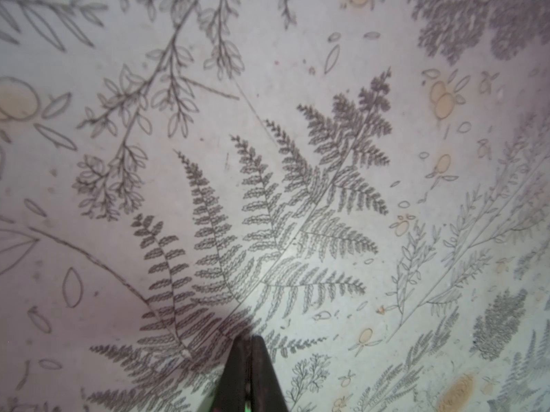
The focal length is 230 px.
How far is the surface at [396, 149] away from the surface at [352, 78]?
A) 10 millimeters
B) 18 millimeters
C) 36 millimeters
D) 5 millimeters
C)
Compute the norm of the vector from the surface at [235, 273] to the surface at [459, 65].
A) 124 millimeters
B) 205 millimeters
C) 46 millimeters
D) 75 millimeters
A)
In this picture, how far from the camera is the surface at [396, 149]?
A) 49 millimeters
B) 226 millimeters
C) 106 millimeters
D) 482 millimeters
C)
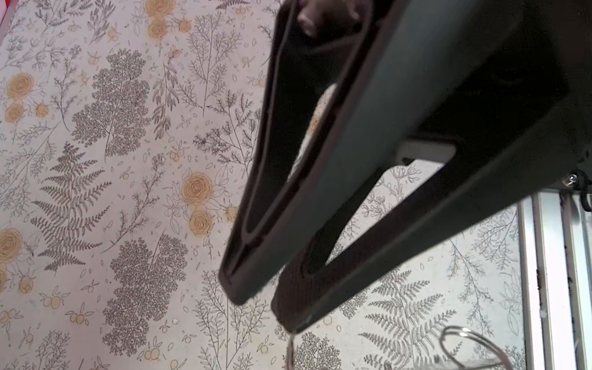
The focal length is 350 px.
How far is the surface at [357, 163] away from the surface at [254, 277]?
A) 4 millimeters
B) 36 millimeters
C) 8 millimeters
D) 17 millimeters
B)
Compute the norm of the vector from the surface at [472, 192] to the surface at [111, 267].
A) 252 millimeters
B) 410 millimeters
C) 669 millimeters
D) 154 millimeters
B)
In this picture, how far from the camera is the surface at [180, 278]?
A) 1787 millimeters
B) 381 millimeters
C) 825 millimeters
B)
